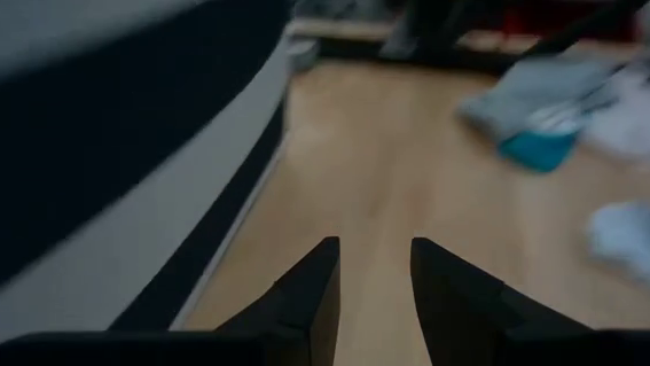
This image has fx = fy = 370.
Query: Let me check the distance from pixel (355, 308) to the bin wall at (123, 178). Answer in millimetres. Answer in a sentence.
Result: The segment joining pixel (355, 308) and the bin wall at (123, 178) has a length of 188 millimetres.
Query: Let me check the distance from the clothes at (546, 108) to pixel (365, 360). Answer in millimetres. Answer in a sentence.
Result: The segment joining the clothes at (546, 108) and pixel (365, 360) has a length of 342 millimetres.
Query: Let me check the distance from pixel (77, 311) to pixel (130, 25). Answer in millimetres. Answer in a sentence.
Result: The segment joining pixel (77, 311) and pixel (130, 25) has a length of 119 millimetres.
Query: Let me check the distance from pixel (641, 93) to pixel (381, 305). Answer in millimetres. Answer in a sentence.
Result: The segment joining pixel (641, 93) and pixel (381, 305) has a length of 429 millimetres.
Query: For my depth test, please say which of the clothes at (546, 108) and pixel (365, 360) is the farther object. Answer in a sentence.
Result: Comparing the clothes at (546, 108) with pixel (365, 360), the object at greater depth is the clothes at (546, 108).
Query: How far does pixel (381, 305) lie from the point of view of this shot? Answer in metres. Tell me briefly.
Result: Pixel (381, 305) appears at a camera distance of 0.280 metres.
